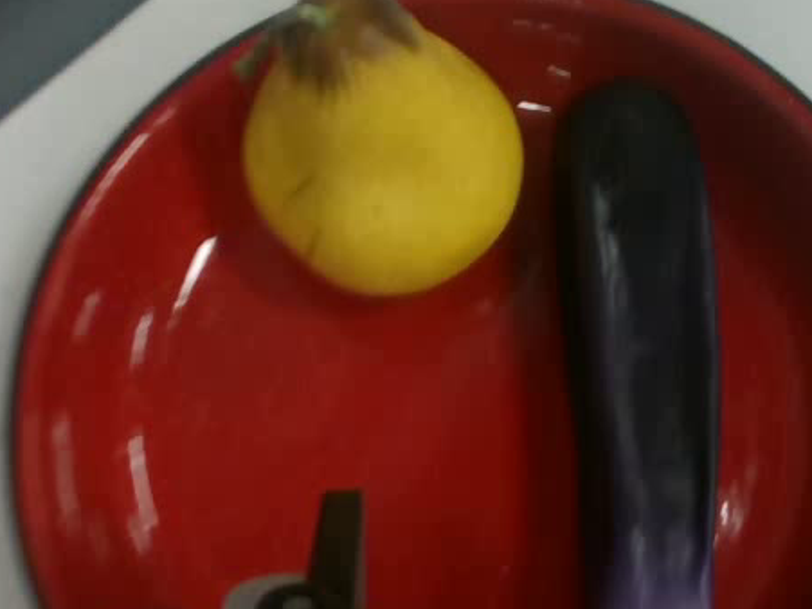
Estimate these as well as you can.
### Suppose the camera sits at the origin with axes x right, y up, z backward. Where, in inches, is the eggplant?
1.9, -0.5, -10.5

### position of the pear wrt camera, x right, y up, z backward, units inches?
-0.5, 1.2, -9.8

